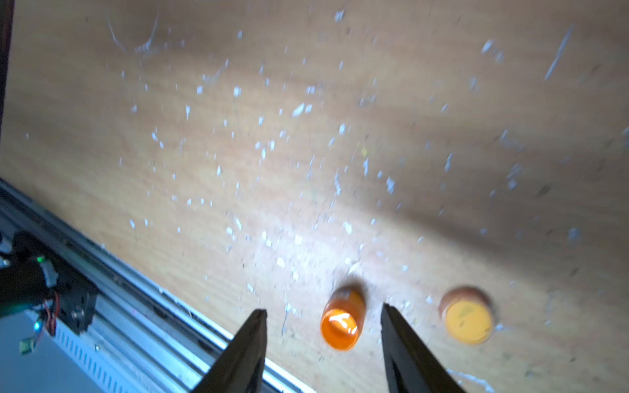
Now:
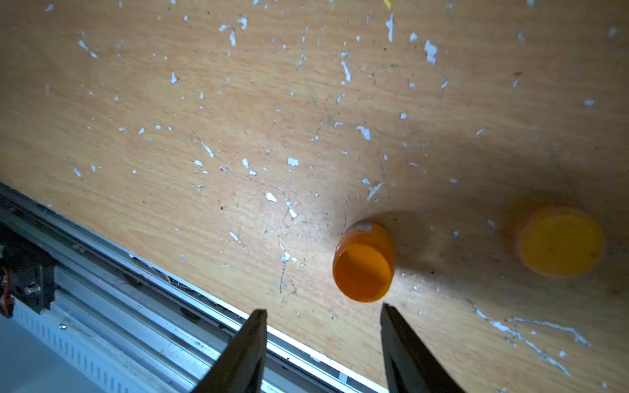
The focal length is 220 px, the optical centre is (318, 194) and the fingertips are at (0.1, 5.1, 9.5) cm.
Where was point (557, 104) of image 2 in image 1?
[465, 229]
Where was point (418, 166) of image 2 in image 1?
[382, 255]
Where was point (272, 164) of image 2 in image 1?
[283, 239]
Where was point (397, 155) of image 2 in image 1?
[369, 245]
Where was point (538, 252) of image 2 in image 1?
[455, 325]
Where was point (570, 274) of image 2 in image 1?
[474, 342]
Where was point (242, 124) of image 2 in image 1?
[265, 209]
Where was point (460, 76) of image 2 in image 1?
[408, 202]
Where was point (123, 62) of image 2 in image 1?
[183, 153]
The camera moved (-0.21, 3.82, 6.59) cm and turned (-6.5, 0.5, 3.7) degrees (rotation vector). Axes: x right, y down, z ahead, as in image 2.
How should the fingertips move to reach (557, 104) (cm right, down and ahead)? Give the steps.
Same point in image 1: (465, 229)
Lens distortion: small
With the camera's turn undone = (465, 229) rotated by (6.5, -0.5, -3.7) degrees = (462, 194)
Shift in x = 462 - 557 = -95 px
Pixels from centre = 462 - 318 = 144 px
Depth = (focal length * move right - pixels from centre * move ahead) / shift = (220 * (-0.21) - 144 * 6.59) / (-95) = (-46.2 - 948.96) / (-95) = -995.16 / (-95) = 10.5 cm
Right of the camera ~ 11.5 cm
Down from the camera ~ -4.0 cm
Offset = (right, down, depth) - fingertips = (11.5, -4.0, 10.5) - (0.1, 5.1, 9.5) = (11.4, -9.1, 1.0) cm
Would the fingertips close on that exact spot? no
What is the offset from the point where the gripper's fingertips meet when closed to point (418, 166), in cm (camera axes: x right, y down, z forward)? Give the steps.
Same point in image 1: (382, 255)
Lens distortion: small, but non-square pixels can throw off triangulation
Depth by eye ~ 12.6 cm
Right of the camera = (x - centre x) * depth / focal length = (418 - 318) * 12.6 / 220 = 5.7 cm
Down from the camera = (y - centre y) * depth / focal length = (166 - 194) * 12.6 / 220 = -1.6 cm
Offset = (right, down, depth) - fingertips = (5.7, -1.6, 12.6) - (0.1, 5.1, 9.5) = (5.6, -6.7, 3.1) cm
Would the fingertips close on that exact spot? no
